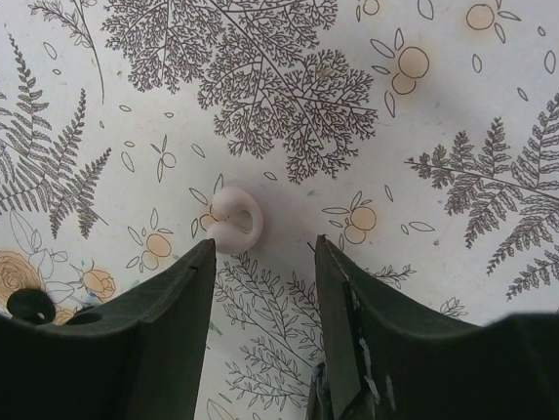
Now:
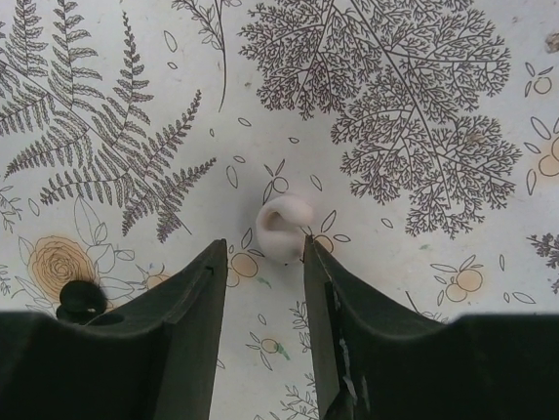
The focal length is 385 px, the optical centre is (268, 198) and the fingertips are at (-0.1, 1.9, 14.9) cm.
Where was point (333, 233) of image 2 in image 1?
[225, 197]
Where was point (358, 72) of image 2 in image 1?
[206, 37]
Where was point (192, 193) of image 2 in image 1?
[100, 185]
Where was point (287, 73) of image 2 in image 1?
[148, 54]
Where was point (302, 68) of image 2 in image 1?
[159, 46]
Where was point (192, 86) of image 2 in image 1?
[76, 86]
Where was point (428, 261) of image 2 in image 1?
[319, 206]
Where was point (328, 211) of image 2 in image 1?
[215, 176]
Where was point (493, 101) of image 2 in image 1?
[330, 33]
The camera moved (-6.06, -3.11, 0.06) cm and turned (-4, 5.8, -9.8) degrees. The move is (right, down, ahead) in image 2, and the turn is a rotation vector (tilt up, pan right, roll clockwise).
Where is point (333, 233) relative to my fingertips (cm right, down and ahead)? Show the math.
Match in image 1: (225, 197)
Lens distortion: small
Corrected for the turn = (225, 197) rotated by (4, -5.8, 9.8) degrees = (188, 159)
Shift in x = 188 - 333 = -145 px
Pixels from centre = 188 - 268 = -80 px
Depth = (focal length × move right - pixels from centre × move ahead) / shift = (385 × (-6.06) - (-80) × 0.06) / (-145) = (-2333.1 - (-4.8)) / (-145) = -2328.3 / (-145) = 16.1 cm
Right of the camera = (x - centre x) × depth / focal length = (333 - 268) × 16.1 / 385 = 2.7 cm
Down from the camera = (y - centre y) × depth / focal length = (233 - 198) × 16.1 / 385 = 1.5 cm
From the fingertips = (right, down, depth) - fingertips = (2.7, 1.5, 16.1) - (-0.1, 1.9, 14.9) = (2.8, -0.4, 1.2) cm
Between the fingers? maybe
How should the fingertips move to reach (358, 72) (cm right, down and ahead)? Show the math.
Match in image 1: (206, 37)
Lens distortion: small
Corrected for the turn = (206, 37) rotated by (4, -5.8, 9.8) degrees = (195, -11)
Shift in x = 195 - 358 = -163 px
Pixels from centre = 195 - 268 = -73 px
Depth = (focal length × move right - pixels from centre × move ahead) / shift = (385 × (-6.06) - (-73) × 0.06) / (-163) = (-2333.1 - (-4.38)) / (-163) = -2328.72 / (-163) = 14.3 cm
Right of the camera = (x - centre x) × depth / focal length = (358 - 268) × 14.3 / 385 = 3.3 cm
Down from the camera = (y - centre y) × depth / focal length = (72 - 198) × 14.3 / 385 = -4.7 cm
From the fingertips = (right, down, depth) - fingertips = (3.3, -4.7, 14.3) - (-0.1, 1.9, 14.9) = (3.4, -6.6, -0.6) cm
Between the fingers? no
